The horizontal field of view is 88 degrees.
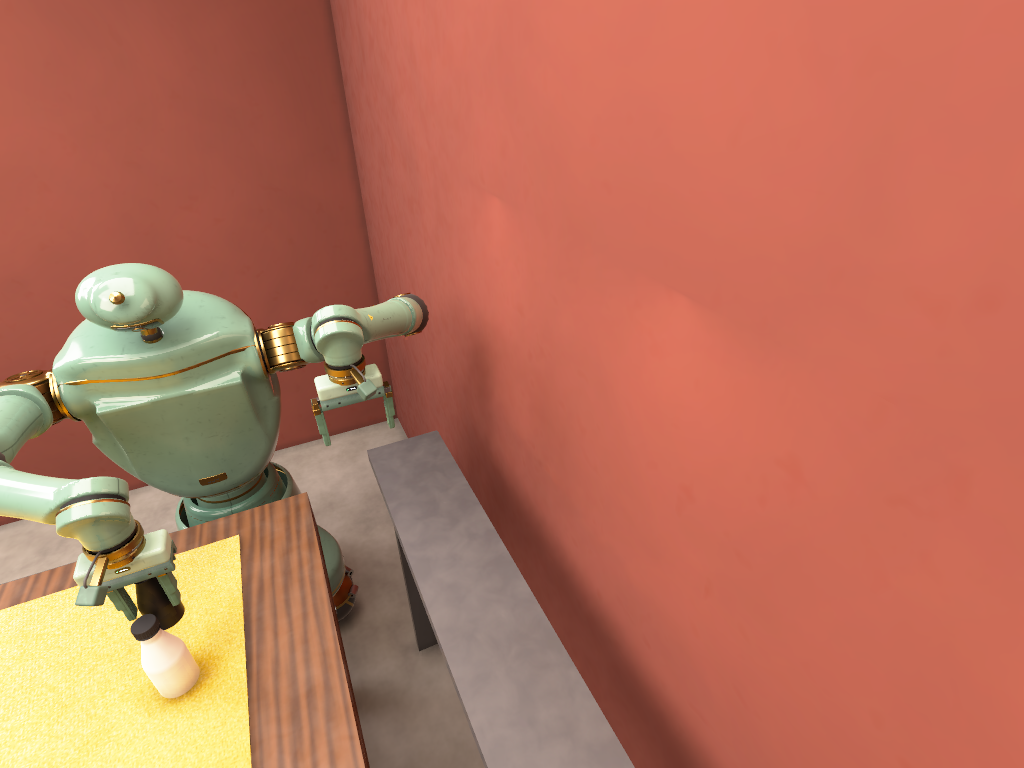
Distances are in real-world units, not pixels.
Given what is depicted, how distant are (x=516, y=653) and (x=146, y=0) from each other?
2.08m

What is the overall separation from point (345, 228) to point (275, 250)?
285 millimetres

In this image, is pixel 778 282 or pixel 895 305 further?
pixel 778 282

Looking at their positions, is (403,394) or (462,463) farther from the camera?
(403,394)

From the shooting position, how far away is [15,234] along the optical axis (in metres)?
1.73

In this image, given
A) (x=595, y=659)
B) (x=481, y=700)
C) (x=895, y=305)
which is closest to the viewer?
(x=895, y=305)

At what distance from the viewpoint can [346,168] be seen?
2062 mm

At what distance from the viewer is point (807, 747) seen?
0.57 meters

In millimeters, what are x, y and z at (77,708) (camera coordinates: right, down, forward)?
(-696, 520, 851)

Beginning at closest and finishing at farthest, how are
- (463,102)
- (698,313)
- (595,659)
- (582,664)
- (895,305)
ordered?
(895,305) < (698,313) < (463,102) < (595,659) < (582,664)

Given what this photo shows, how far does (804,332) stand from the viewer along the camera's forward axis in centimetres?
45.0

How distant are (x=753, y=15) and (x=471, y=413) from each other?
1.14 meters

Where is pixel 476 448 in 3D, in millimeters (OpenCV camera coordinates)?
(-100, 181, 1492)

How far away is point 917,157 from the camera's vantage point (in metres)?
0.34

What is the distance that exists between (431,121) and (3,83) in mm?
1404

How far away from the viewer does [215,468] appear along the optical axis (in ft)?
4.20

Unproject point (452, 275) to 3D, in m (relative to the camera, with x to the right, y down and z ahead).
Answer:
(-0.146, -0.266, 1.302)

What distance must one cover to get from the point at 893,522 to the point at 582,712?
20.23 inches

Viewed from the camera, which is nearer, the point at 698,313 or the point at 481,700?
the point at 698,313

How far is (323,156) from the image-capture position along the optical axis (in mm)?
2008

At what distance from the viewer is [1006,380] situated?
1.079ft

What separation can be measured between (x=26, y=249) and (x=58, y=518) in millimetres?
1627

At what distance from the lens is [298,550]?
1121 millimetres
